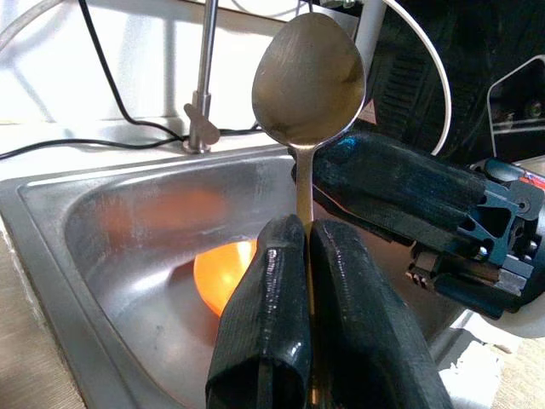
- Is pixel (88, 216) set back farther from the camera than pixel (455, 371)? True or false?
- True.
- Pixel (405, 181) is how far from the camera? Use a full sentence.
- The photo places pixel (405, 181) at a depth of 11.8 cm.
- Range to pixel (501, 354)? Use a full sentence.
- Relative to the camera, pixel (501, 354) sits at a depth of 26.8 cm.
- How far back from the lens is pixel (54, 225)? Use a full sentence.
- The depth at pixel (54, 225) is 32.5 cm.
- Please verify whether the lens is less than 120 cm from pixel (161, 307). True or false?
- True.
